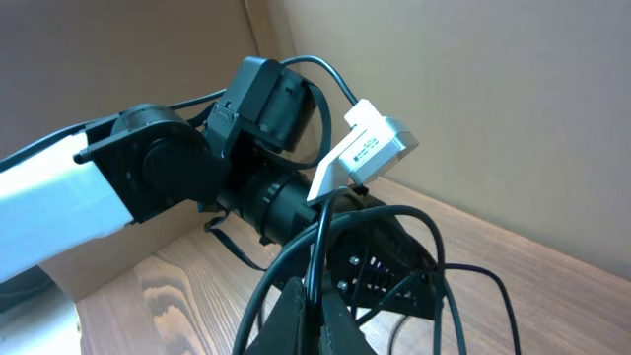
Input: Judging by depth only, is the spot at (545, 47) nearer to the viewer than the spot at (302, 287)? (Y/N)
Output: N
Input: Judging by depth only, is the spot at (482, 233) nearer to the viewer than the spot at (548, 301)? (Y/N)
Output: N
Input: Judging by depth only, is the spot at (597, 221) nearer to the viewer than the spot at (292, 131)? (Y/N)
Output: N
Input: Along the viewing direction, how far away is the spot at (232, 137) in millimeters? Reply in plain English.
Output: Close to 239 mm.
